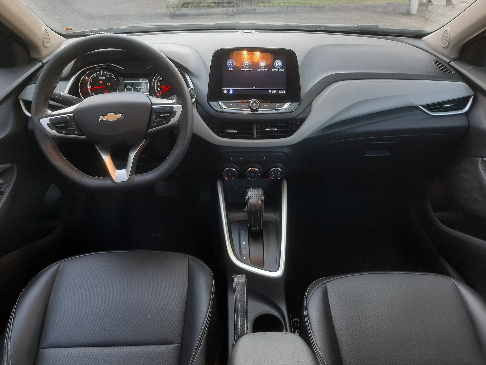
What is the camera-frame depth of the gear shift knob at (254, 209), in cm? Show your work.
Edges: (254, 187), (254, 238)
Actual size across the view ~ 13.9 cm
Size in pixels = 238 - 187 = 51 px
Focal length ~ 380 px
Depth = focal length * actual size / size in pixels = 380 * 13.9 / 51 = 103.6 cm
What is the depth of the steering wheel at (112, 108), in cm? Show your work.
Edges: (31, 113), (193, 113)
Actual size across the view ~ 38.6 cm
Size in pixels = 193 - 31 = 162 px
Depth = focal length * actual size / size in pixels = 380 * 38.6 / 162 = 90.5 cm
